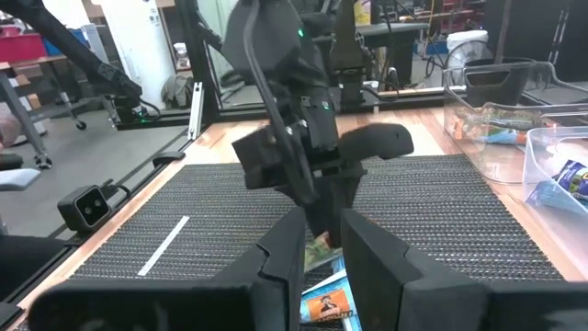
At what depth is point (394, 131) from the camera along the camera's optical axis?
249 mm

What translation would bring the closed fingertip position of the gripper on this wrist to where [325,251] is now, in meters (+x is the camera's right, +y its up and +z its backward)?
(0.022, -0.071, -0.210)

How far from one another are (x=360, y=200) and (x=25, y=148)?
14.277 feet

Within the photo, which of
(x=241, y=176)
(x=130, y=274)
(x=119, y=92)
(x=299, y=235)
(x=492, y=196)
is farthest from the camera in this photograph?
(x=119, y=92)

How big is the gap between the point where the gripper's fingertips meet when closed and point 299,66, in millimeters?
168

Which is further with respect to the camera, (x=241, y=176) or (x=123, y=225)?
(x=241, y=176)

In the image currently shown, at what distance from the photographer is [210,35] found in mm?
694

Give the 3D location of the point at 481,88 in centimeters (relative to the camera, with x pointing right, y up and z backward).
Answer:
(36.1, 15.2, -57.4)

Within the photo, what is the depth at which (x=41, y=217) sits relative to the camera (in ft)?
6.87

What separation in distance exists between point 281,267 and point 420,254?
0.110 ft

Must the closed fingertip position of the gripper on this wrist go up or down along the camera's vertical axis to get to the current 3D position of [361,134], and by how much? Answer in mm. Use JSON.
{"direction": "up", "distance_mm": 47}

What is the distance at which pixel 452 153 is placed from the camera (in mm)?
494

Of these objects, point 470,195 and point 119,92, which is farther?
point 119,92

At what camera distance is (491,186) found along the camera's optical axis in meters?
0.40

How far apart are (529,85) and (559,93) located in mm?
59

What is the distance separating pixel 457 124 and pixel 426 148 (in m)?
0.07

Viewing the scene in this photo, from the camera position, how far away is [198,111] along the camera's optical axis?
2.423ft

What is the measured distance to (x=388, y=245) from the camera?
7.6 cm

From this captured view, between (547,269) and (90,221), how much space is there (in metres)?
0.52

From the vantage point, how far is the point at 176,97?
176.40 inches

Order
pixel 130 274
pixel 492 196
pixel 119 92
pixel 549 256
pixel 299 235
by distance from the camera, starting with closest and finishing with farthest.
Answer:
pixel 299 235 → pixel 549 256 → pixel 130 274 → pixel 492 196 → pixel 119 92

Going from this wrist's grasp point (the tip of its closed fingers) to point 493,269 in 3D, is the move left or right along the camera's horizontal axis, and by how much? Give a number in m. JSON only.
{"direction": "right", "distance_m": 0.176}

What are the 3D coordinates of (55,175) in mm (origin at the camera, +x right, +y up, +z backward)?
(-2216, -71, -2739)

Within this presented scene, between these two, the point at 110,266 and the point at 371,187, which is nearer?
the point at 110,266

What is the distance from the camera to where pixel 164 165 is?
23.24 inches

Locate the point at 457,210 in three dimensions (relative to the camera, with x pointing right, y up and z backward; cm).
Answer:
(19.8, -5.2, -36.1)

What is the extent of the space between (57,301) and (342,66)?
69.5cm
